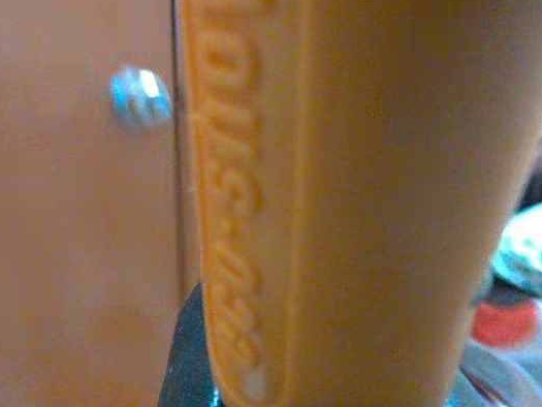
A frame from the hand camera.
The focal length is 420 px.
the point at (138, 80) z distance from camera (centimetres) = 48.1
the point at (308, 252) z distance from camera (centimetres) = 5.1
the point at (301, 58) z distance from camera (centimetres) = 4.2
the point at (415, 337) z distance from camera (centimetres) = 5.5
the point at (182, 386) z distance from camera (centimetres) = 6.7
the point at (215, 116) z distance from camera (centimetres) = 5.1
